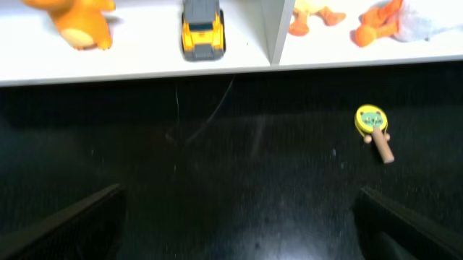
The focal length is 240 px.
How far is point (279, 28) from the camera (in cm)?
29.1
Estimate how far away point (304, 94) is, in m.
0.429
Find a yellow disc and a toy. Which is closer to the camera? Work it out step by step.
Yellow disc: pixel (370, 115), depth ≈ 40.1 cm
Toy: pixel (79, 21), depth ≈ 30.4 cm
Comparison: 30.4 < 40.1
Answer: toy
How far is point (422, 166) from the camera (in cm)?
37.5
